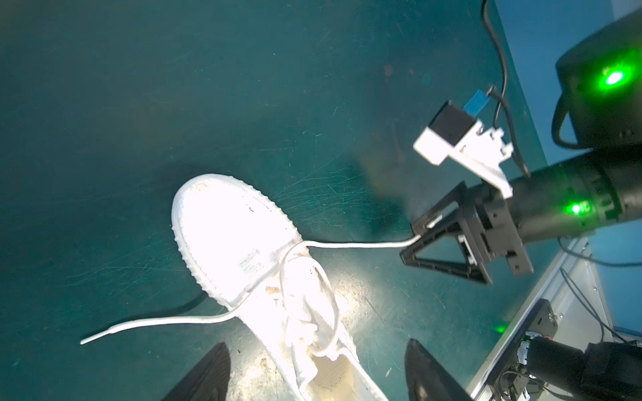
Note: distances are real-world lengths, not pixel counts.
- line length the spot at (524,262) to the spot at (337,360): 17.0 centimeters
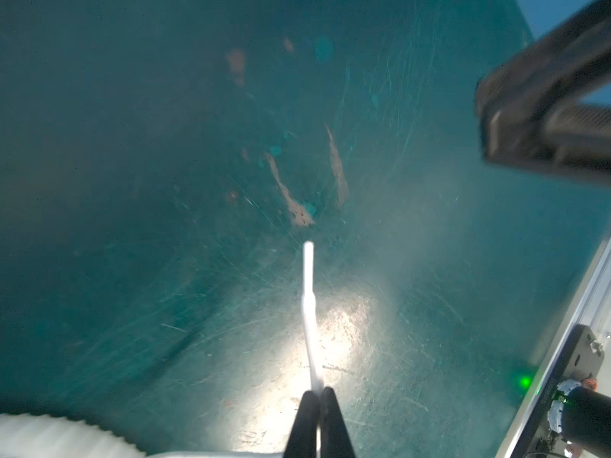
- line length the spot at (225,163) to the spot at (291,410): 17.6 centimeters
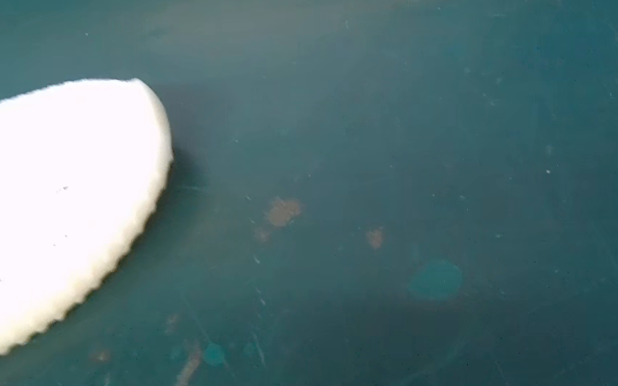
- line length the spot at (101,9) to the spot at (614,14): 27.7 centimeters
